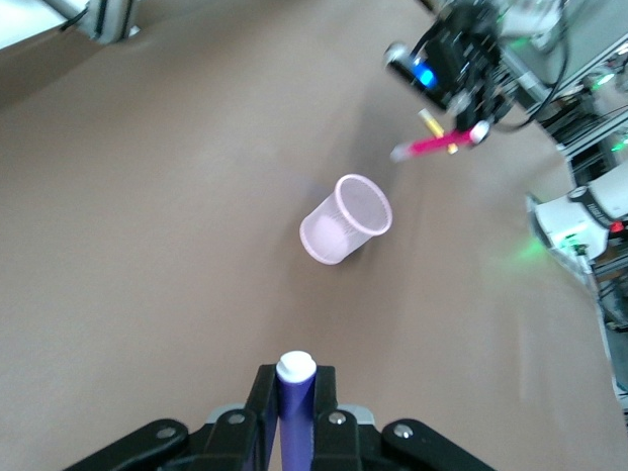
Say the depth of the dark purple pen located at (293, 418). Answer: 148 mm
The point at (391, 264) and the holder located at (345, 219): distance? Answer: 181 mm
From this vantage point, how far off is the point at (476, 377)? Answer: 613 mm
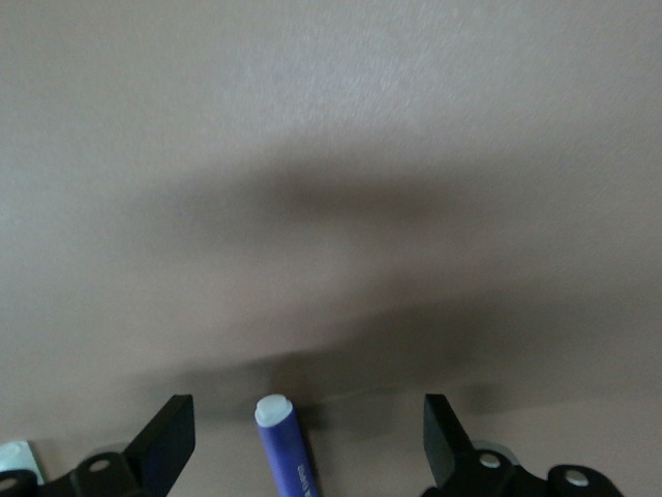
Say the depth of the dark purple pen located at (286, 446). Answer: 154 mm
The dark purple pen located at (286, 446) and the point at (131, 138): distance? Answer: 126 mm
From this vantage point, how far off is the point at (325, 446)? Answer: 166 mm
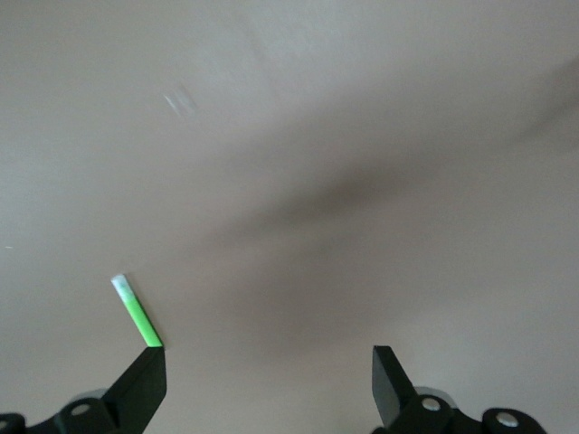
Say the depth of the point at (503, 14). Answer: 332 mm
The green pen located at (136, 312) and the point at (155, 335): distance? Answer: 46 mm
From this vantage point, how far off is the green pen located at (136, 312)? Answer: 473 mm
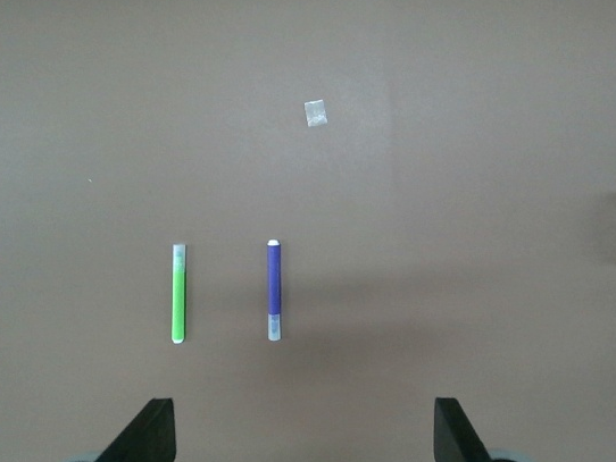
Say the depth of the point at (42, 248). Answer: 601 mm
The small pale scrap located at (316, 114) and the point at (554, 23): distance? Answer: 306 mm
From this vantage point, how far off is the point at (229, 268)? Answer: 582 mm
